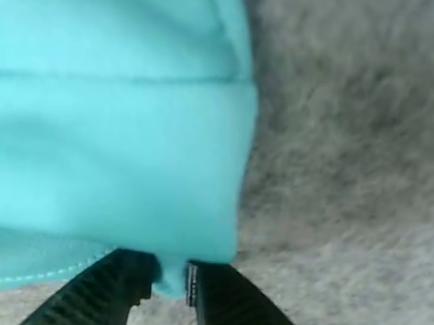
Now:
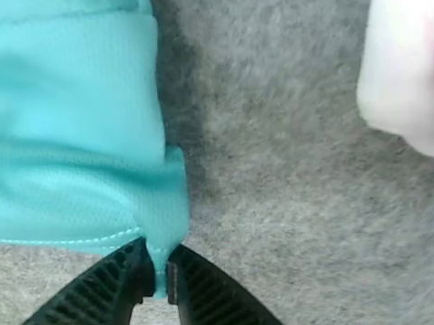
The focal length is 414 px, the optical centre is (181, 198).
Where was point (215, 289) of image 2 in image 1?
on the gripper
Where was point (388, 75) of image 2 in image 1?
out of view
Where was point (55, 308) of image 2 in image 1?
on the gripper
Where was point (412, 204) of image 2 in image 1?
out of view
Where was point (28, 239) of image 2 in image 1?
out of view
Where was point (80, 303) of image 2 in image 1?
on the gripper
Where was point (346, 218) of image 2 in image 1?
out of view
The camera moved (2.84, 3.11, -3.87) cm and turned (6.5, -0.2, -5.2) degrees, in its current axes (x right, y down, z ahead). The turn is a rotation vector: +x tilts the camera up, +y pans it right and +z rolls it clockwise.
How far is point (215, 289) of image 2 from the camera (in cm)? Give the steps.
Match in image 1: it moves with the camera, so can't triangulate
Depth ≈ 10.9 cm
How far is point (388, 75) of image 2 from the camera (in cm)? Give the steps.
Match in image 1: out of view, so can't triangulate
Depth ≈ 9.1 cm
